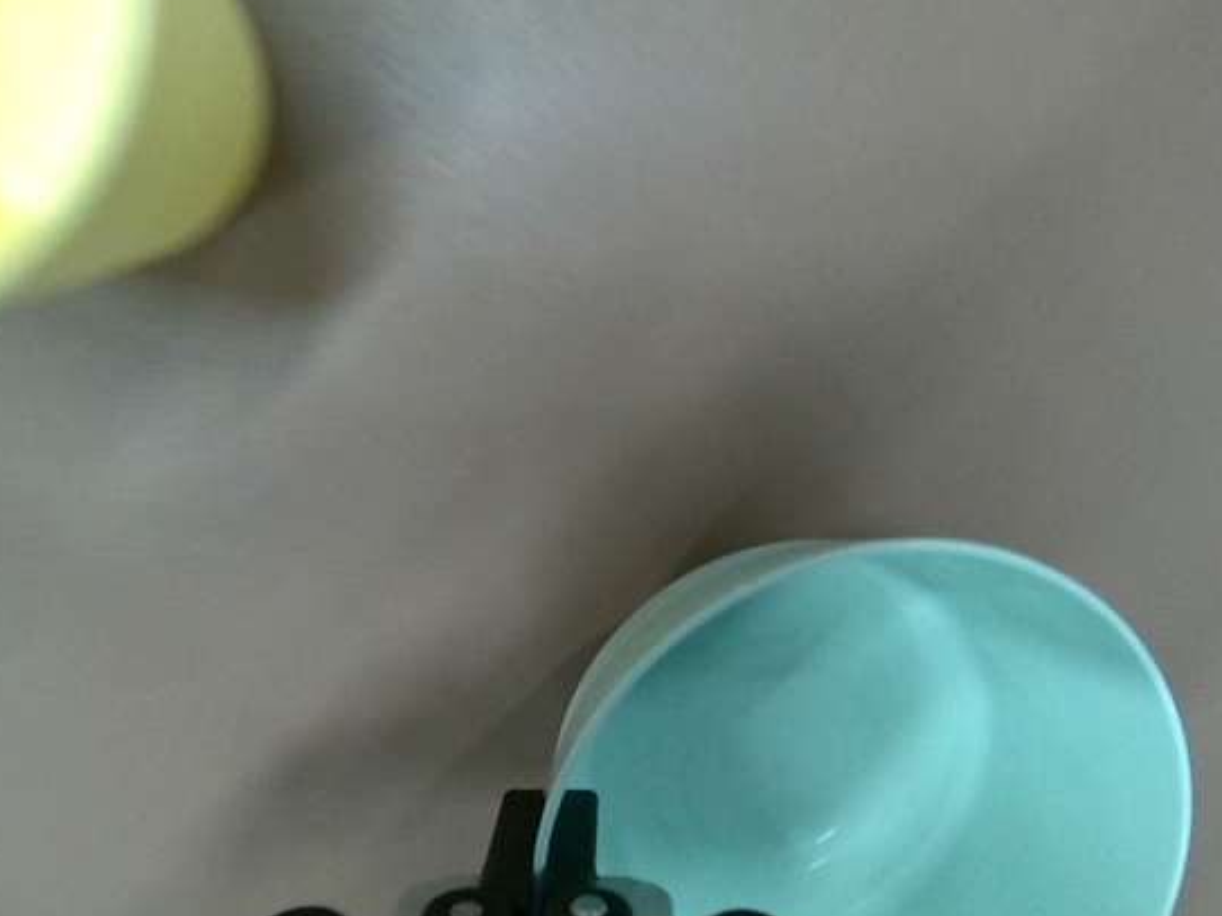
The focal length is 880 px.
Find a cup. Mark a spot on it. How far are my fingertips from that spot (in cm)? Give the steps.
Where the fingertips would meet: at (548, 841), depth ≈ 16.4 cm
Cup: at (903, 748), depth ≈ 19.7 cm
Forward = object depth - fingertip depth = 19.7 - 16.4 = 3.3 cm
Right of the fingertips ≈ 7.8 cm
Down from the fingertips ≈ -0.9 cm
Straight-line distance = √(forward² + right² + down²) = √(3.3² + 7.8² + (-0.9)²) = 8.5 cm
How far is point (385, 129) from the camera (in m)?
0.149
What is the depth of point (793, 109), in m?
0.154
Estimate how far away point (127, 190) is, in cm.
11.0
